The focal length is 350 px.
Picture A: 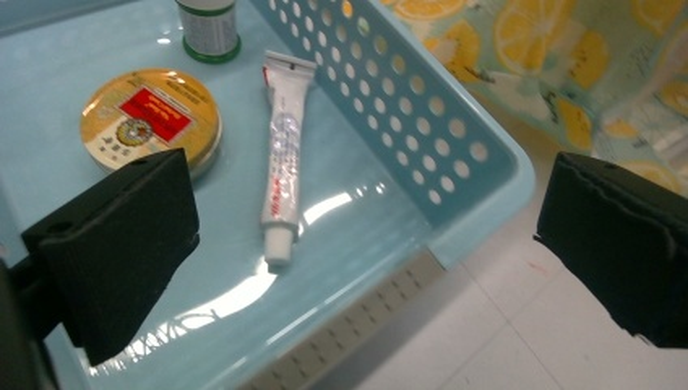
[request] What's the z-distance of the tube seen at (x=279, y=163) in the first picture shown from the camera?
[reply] 195 millimetres
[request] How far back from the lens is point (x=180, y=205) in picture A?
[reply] 75 millimetres
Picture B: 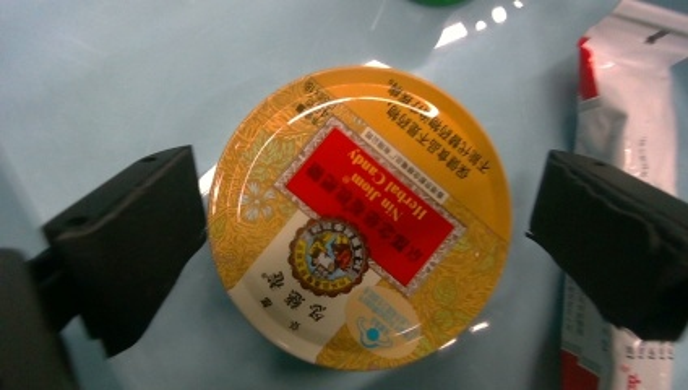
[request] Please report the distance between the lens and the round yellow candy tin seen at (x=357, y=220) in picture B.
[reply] 77 millimetres
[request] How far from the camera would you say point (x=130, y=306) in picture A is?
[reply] 63 millimetres
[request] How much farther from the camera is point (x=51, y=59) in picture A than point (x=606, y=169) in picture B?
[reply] 149 millimetres
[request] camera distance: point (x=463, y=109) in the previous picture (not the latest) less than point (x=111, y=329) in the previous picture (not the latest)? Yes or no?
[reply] No
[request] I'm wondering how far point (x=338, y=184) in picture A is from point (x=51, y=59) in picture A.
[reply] 198 millimetres
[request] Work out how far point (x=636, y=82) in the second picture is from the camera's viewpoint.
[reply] 92 millimetres
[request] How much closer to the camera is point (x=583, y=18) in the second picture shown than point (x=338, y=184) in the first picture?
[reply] 108 millimetres
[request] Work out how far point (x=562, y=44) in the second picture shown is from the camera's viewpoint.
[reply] 109 millimetres
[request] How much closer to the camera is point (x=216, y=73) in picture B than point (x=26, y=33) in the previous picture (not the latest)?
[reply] 125 millimetres
